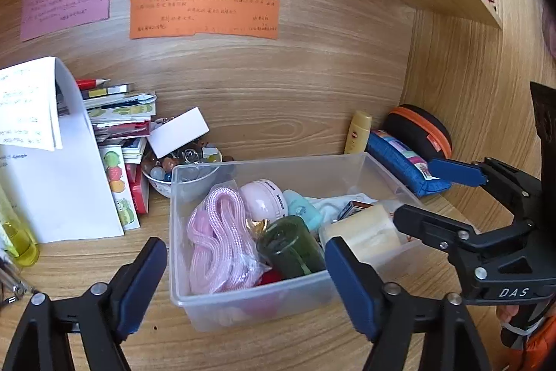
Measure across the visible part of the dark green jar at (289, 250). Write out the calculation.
Real span ≈ 3.9 cm
Edges: (269, 264), (313, 236)
Span in the image = √((313 - 269)² + (264 - 236)²) = 52 px
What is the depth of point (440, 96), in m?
0.33
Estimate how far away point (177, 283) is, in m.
0.14
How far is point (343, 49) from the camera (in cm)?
34.4
